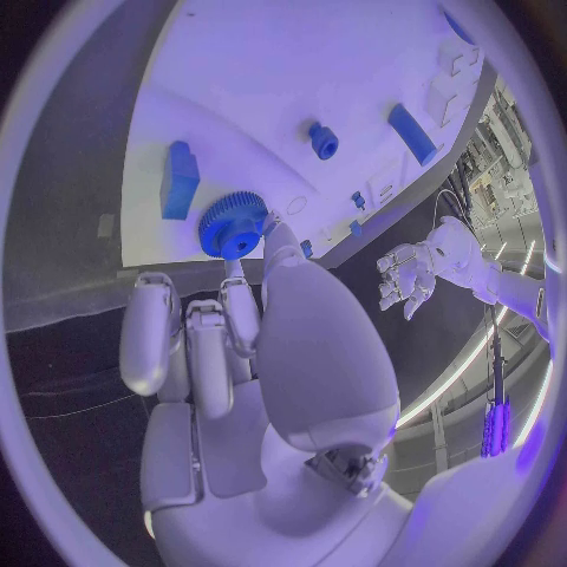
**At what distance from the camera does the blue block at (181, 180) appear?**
5 centimeters.

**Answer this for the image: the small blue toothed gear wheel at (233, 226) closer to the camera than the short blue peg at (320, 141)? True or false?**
False.

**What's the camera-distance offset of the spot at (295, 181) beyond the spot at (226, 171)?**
4 centimeters.

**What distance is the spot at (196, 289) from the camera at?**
21 centimeters.

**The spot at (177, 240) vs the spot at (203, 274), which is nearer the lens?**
The spot at (177, 240).

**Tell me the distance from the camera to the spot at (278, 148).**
8 centimeters.

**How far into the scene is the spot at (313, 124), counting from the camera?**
7 centimeters.

